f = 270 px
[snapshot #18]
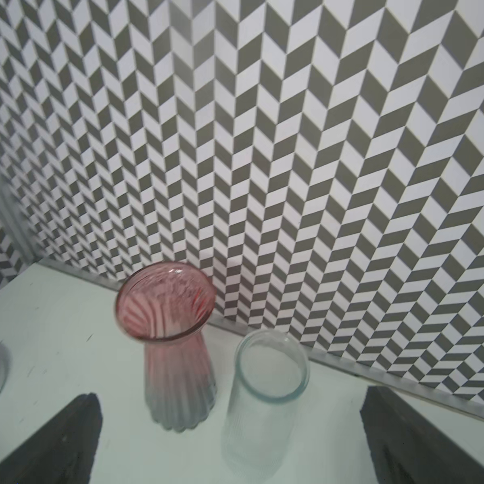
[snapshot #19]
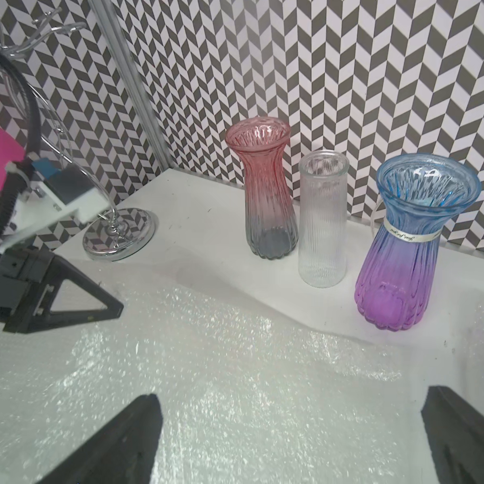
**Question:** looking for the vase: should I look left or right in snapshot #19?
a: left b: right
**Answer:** b

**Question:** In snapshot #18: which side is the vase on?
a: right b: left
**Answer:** b

